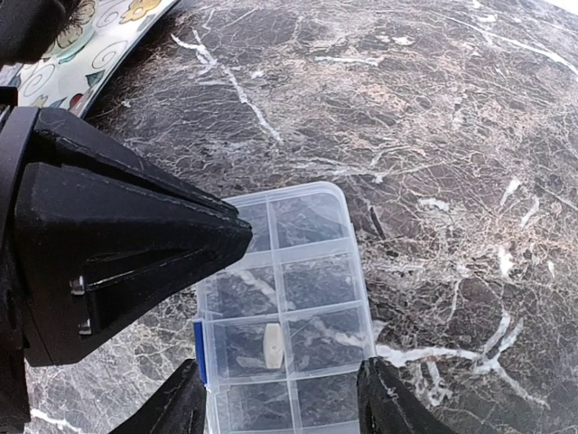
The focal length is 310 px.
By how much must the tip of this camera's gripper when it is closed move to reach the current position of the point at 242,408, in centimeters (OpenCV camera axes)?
(-1.7, 3.0, 2.2)

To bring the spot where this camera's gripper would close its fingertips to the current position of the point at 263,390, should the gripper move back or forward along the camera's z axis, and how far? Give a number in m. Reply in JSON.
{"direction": "forward", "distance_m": 0.025}

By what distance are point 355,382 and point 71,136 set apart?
135 millimetres

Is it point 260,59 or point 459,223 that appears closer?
point 459,223

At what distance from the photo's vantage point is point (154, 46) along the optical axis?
0.749 ft

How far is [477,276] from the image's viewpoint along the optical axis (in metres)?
0.122

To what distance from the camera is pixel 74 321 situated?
67mm

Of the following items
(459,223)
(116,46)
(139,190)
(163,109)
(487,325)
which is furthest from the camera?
(116,46)

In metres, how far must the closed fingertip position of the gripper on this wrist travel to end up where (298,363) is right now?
0.030

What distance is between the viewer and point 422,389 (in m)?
0.108

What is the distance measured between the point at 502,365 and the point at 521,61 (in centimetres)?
21.8

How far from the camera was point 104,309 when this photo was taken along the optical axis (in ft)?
0.281

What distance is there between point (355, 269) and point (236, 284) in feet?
0.177

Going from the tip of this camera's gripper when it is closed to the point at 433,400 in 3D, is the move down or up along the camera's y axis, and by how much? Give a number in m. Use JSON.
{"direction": "down", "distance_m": 0.026}

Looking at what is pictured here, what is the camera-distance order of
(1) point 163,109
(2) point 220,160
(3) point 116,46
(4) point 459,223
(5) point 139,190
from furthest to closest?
(3) point 116,46 → (1) point 163,109 → (2) point 220,160 → (4) point 459,223 → (5) point 139,190

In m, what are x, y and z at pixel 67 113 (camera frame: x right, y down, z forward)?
(-0.067, -0.033, 0.078)

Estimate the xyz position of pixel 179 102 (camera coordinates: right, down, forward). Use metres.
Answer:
(-0.068, -0.077, 0.191)

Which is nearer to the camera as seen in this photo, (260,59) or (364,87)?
(364,87)

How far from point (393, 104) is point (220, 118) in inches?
4.07

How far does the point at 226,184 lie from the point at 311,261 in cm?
6.0

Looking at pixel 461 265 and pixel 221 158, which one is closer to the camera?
pixel 461 265

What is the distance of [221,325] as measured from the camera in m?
0.132

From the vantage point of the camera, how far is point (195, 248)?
91 mm

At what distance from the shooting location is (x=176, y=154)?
0.569 ft

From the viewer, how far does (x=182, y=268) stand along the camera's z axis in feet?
0.330

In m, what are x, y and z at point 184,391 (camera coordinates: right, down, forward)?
(-0.028, 0.050, 0.077)

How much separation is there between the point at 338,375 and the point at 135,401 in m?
0.098
